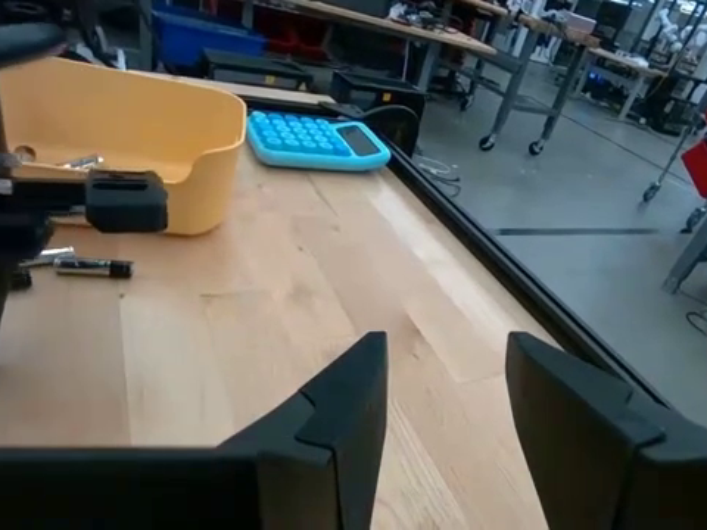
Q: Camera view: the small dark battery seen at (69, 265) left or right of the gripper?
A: left
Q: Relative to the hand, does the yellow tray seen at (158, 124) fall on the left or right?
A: left
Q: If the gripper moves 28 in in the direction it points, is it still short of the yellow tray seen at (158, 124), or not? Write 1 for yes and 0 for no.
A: 0
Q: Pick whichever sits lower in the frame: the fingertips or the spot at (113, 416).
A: the spot at (113, 416)
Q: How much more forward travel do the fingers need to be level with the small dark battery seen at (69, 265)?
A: 188 mm
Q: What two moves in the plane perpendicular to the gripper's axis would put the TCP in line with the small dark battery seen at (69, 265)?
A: left by 225 mm, down by 51 mm
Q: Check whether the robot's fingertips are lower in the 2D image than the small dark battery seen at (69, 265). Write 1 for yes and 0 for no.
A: 1
